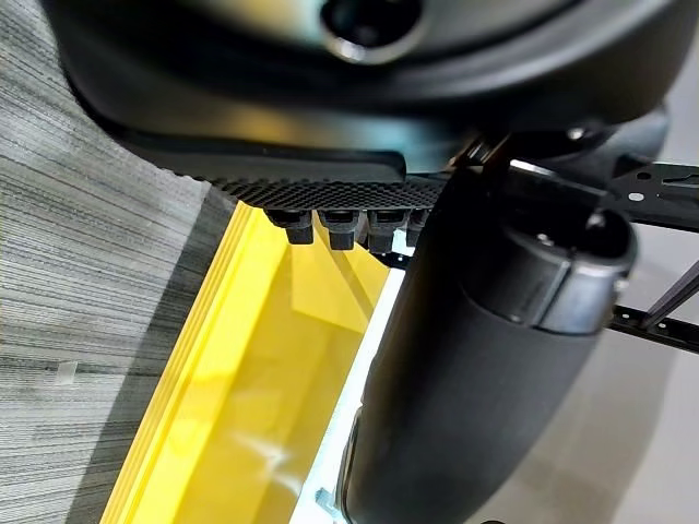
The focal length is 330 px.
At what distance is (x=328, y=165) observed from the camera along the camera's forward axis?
0.185ft

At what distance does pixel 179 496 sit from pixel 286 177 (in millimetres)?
701

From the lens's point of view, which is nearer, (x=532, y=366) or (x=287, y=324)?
(x=532, y=366)

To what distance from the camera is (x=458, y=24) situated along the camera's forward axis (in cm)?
3.8

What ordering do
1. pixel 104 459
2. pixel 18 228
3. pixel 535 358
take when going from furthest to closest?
pixel 104 459 > pixel 18 228 > pixel 535 358

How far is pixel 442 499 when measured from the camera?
0.07m

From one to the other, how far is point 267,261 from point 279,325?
0.447ft

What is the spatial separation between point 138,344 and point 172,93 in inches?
28.31

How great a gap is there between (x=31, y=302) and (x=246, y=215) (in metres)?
0.34

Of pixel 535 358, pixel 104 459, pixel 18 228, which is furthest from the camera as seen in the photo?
pixel 104 459

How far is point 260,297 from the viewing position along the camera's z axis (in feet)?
1.88

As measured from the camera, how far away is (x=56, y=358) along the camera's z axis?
20.73 inches

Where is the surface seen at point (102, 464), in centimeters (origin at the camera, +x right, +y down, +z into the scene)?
(-51.2, 36.7, 63.1)

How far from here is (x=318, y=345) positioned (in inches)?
28.97

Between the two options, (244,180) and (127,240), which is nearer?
(244,180)

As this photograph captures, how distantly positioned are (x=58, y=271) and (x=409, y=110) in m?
0.66

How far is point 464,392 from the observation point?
6.0cm

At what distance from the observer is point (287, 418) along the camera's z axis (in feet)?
2.38

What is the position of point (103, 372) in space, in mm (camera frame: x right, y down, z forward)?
(-471, 175, 587)

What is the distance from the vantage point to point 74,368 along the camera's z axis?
0.55 metres

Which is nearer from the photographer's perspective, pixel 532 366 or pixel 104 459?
pixel 532 366

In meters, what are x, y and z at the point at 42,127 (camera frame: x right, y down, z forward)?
(-0.439, -0.200, 0.437)

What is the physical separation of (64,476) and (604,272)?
871mm
